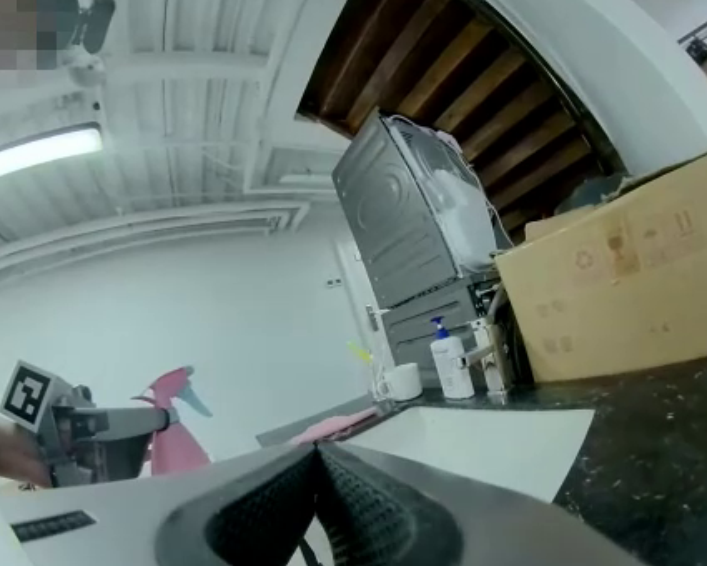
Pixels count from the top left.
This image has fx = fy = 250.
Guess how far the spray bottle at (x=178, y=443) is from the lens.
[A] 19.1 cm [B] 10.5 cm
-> A
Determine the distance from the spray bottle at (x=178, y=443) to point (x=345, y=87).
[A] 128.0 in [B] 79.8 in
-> B
